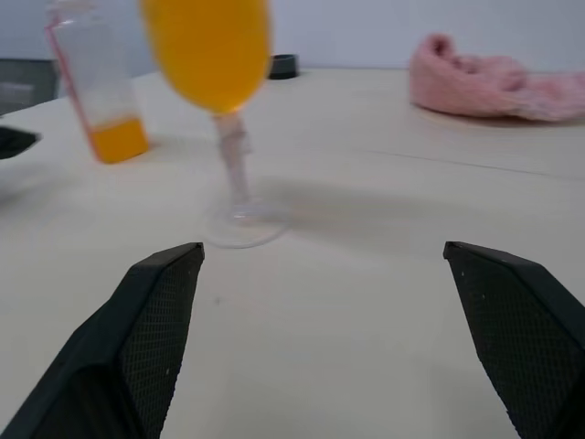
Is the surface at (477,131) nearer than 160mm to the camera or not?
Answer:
no
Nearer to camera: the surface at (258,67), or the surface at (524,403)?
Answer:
surface at (524,403)
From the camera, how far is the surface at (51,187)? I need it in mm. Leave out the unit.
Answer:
344
